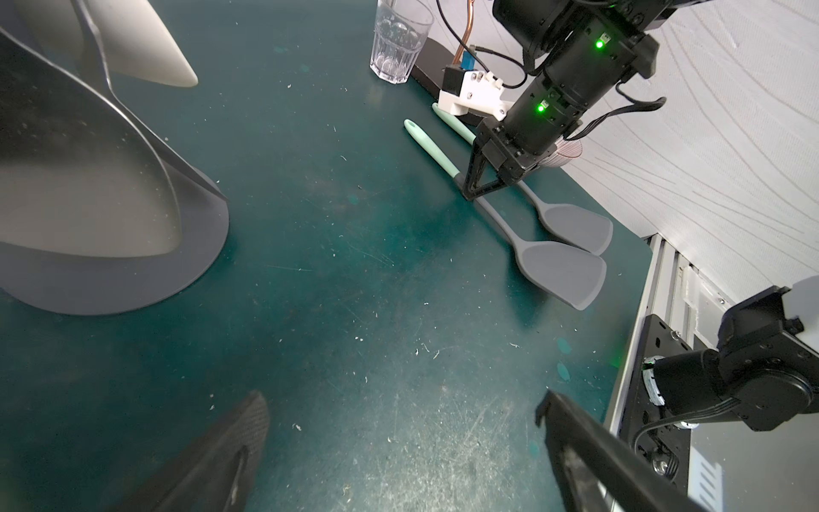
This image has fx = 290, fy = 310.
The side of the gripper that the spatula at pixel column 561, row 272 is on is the right.
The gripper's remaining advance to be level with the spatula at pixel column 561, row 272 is 8.6 in.
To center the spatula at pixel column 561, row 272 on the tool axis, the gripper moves 7.1 in right and 3.3 in down.
